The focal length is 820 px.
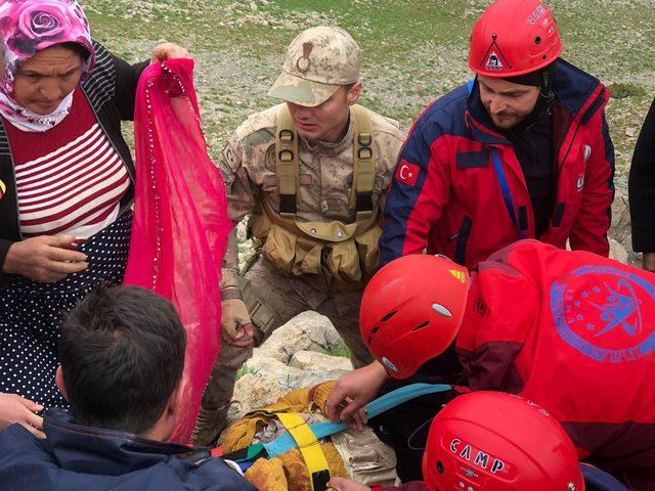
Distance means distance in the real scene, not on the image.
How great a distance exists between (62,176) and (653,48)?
108ft

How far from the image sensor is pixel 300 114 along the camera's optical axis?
4.41m

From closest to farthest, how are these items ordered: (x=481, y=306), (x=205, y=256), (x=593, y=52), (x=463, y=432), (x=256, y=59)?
(x=463, y=432)
(x=481, y=306)
(x=205, y=256)
(x=256, y=59)
(x=593, y=52)

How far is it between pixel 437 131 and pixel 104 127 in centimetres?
170

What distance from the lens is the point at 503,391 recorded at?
10.6 ft

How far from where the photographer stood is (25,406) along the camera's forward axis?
129 inches

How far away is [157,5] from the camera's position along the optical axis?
26.2m

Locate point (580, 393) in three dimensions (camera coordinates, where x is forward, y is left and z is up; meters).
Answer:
(3.12, -0.96, -0.56)

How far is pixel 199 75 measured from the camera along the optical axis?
71.6 feet

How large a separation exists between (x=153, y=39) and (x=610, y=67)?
16260 mm

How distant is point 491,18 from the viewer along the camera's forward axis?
4.20m

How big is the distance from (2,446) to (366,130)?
2784 millimetres

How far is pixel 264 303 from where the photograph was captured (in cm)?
502

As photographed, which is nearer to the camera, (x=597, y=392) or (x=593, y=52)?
(x=597, y=392)

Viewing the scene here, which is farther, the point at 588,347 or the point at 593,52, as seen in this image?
the point at 593,52

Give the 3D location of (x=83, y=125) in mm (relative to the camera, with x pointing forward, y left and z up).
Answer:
(3859, 1142, 563)

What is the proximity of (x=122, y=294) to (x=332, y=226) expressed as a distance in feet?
7.36

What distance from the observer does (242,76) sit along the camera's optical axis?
22469 mm

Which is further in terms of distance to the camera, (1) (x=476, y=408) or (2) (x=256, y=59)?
(2) (x=256, y=59)

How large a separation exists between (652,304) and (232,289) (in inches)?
87.5

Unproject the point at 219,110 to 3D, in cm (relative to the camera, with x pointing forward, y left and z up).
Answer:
(1919, 251, 313)

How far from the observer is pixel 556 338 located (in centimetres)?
318

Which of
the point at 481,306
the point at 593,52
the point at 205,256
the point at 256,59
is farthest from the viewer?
the point at 593,52
